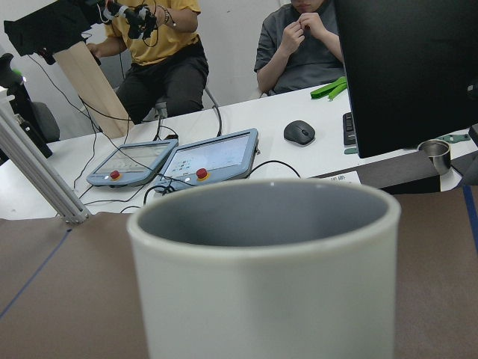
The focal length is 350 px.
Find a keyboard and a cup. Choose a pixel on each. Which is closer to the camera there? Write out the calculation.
Keyboard: at (347, 140), depth ≈ 86.6 cm
Cup: at (256, 268), depth ≈ 8.4 cm
Depths: 8.4 < 86.6
Closer to the camera: cup
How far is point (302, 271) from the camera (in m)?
0.085
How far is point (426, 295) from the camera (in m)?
0.407
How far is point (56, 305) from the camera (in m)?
0.629
